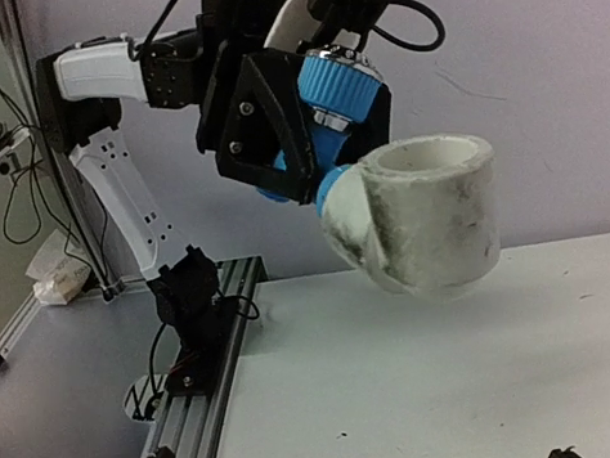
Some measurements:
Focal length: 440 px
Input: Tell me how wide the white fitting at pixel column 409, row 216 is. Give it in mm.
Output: 42
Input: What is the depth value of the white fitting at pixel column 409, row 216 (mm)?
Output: 106
